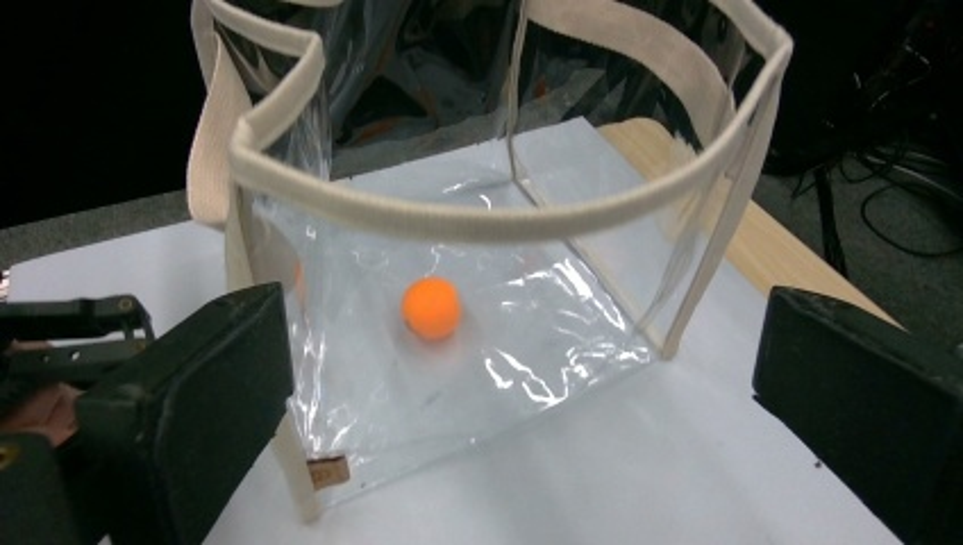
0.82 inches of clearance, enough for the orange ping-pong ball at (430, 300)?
no

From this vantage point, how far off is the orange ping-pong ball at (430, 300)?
0.321 meters

